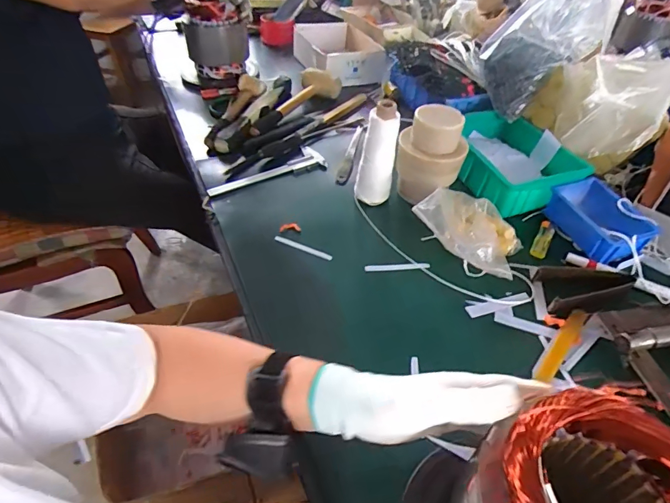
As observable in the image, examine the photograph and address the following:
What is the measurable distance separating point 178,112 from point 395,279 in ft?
2.26

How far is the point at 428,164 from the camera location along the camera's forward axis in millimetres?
677

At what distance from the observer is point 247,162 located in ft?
2.61

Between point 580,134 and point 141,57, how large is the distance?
2.08 meters

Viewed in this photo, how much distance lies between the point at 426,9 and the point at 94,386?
4.333ft

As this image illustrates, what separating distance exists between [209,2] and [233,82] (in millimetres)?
166

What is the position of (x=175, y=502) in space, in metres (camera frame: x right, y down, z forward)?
(-0.252, 0.396, 0.662)

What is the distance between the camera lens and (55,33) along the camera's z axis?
0.86m

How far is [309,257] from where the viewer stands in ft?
2.12

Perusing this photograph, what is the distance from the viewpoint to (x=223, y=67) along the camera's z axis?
1.01 meters

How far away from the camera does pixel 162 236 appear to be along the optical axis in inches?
65.32

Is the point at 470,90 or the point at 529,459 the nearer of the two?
the point at 529,459

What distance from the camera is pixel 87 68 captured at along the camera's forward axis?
932mm

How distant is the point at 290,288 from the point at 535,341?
1.136ft

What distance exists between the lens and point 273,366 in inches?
14.62

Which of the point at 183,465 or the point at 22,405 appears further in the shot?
the point at 183,465

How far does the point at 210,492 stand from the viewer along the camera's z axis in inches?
26.47

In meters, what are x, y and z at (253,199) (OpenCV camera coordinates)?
(-0.141, -0.089, 0.724)

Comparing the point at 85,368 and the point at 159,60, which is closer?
the point at 85,368

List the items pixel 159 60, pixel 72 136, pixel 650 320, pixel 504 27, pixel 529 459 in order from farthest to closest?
pixel 159 60, pixel 72 136, pixel 504 27, pixel 650 320, pixel 529 459

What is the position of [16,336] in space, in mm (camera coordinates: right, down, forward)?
(-204, 54, 269)

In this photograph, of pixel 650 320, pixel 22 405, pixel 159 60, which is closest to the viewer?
pixel 22 405

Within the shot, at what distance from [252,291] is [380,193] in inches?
10.92
